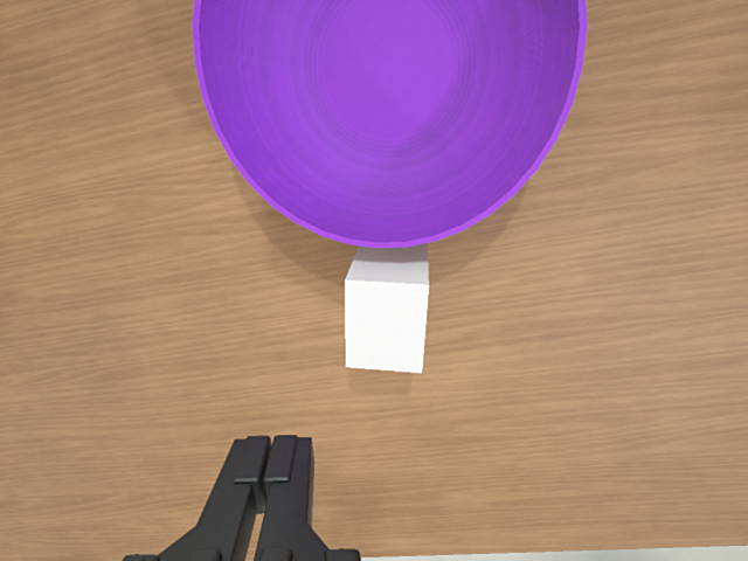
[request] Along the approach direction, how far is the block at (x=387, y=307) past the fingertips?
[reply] Around 4.0in to go.
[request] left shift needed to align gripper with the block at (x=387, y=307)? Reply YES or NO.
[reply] NO
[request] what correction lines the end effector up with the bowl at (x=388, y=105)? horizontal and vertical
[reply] The move is 1.6in right and 3.3in up.
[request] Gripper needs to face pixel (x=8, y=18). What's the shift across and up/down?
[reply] 7.0in left and 5.1in up to line up with pixel (x=8, y=18).
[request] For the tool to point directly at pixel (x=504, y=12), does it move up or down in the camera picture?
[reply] Up.
